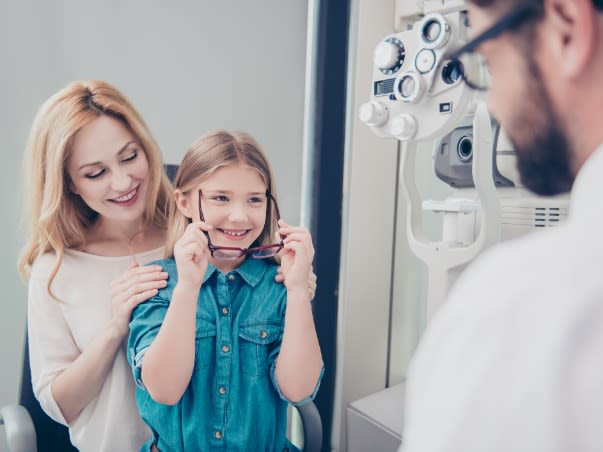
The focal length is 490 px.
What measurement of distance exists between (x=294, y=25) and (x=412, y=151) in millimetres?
873

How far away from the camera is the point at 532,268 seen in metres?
0.38

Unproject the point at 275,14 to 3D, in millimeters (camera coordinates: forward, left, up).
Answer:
(1922, 103, 832)

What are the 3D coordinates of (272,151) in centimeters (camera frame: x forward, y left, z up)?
(199, 12, 30)

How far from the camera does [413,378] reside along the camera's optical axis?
0.45 m

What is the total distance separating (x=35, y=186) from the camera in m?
1.24

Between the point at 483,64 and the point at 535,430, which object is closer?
the point at 535,430

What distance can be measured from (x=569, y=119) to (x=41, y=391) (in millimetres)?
1235

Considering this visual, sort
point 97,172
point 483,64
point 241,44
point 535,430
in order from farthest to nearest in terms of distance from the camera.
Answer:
point 241,44
point 97,172
point 483,64
point 535,430

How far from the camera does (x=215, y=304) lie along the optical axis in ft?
3.81

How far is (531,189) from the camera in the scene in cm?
66

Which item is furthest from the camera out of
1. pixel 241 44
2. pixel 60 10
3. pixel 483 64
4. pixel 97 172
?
pixel 241 44

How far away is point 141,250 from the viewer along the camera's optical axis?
1.34 metres

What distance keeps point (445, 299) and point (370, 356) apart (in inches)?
33.9

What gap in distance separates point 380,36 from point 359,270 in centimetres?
95

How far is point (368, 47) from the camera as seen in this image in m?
1.95

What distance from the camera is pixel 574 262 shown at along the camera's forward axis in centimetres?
37

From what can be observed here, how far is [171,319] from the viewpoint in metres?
1.01

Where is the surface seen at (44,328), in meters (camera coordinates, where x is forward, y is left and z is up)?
(1.19, 0.63, -0.25)

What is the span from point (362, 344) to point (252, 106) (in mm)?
1088

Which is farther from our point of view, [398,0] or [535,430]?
[398,0]

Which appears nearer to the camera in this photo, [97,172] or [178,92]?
[97,172]

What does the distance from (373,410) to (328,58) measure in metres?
1.34
